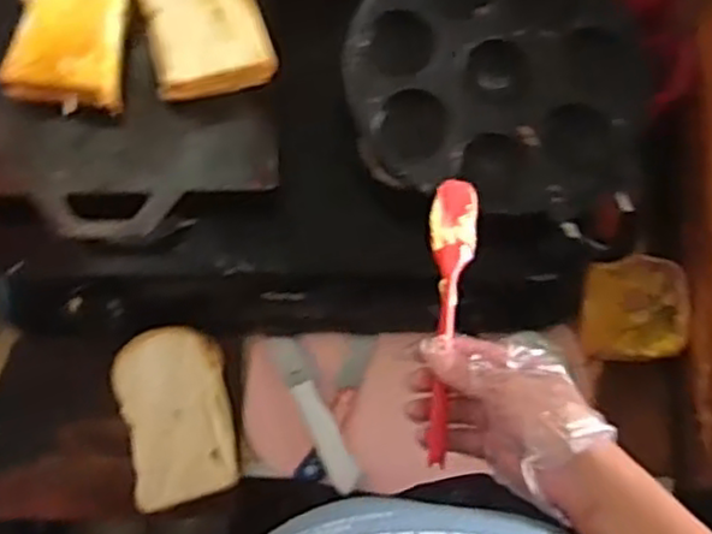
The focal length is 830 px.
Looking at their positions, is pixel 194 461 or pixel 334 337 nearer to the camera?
pixel 194 461

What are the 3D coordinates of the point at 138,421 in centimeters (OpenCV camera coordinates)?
(-20.3, 14.5, 77.8)

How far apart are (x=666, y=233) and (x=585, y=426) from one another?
43.1 centimetres

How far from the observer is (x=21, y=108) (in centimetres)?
74.7

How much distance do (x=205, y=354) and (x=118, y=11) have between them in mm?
322

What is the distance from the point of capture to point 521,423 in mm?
506

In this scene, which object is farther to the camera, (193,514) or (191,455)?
(193,514)

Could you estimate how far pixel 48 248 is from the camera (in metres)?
0.773

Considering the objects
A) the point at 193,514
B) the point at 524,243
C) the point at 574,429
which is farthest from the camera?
the point at 193,514

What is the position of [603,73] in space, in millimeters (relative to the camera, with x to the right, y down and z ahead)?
(241, -189, 805)

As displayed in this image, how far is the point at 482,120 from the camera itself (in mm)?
739

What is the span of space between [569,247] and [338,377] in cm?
26.3

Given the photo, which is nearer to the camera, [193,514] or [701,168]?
[701,168]

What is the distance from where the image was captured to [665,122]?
84.5 cm

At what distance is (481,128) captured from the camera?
738mm

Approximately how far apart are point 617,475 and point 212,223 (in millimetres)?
472

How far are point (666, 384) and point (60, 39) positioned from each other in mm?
660

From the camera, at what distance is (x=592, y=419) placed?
505mm

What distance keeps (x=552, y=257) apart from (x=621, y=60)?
0.203m

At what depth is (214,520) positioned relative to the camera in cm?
124.7

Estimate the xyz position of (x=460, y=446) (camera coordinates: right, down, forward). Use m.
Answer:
(0.073, 0.126, 0.580)

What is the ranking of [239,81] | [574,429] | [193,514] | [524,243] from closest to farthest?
[574,429], [239,81], [524,243], [193,514]

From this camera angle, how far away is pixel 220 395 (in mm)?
788
